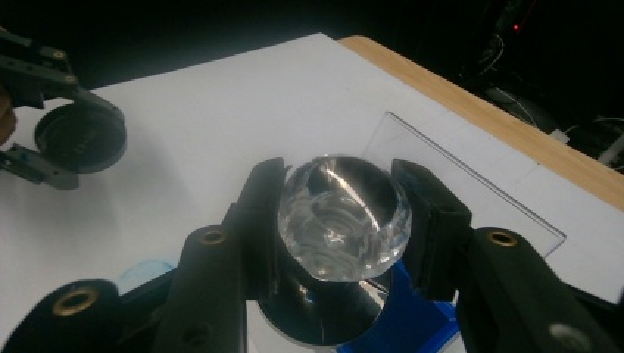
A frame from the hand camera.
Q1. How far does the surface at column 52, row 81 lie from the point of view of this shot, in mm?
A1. Somewhere near 233 mm.

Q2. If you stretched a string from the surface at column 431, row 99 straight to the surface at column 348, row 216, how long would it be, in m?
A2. It's about 0.397 m.

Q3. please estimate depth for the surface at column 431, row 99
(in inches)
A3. 17.0 in from the camera.

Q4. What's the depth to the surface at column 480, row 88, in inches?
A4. The depth is 70.0 in.

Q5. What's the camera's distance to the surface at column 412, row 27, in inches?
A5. 52.9 in or so.

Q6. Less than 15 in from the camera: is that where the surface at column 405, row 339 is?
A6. yep

